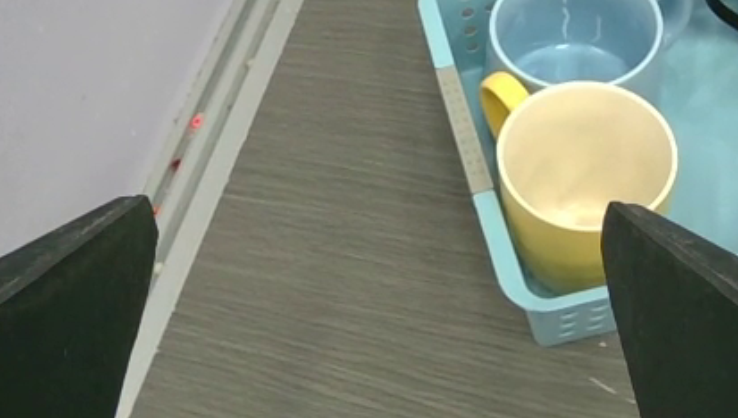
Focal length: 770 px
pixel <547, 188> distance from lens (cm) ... 37
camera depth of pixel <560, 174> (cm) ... 37
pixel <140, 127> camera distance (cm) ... 55
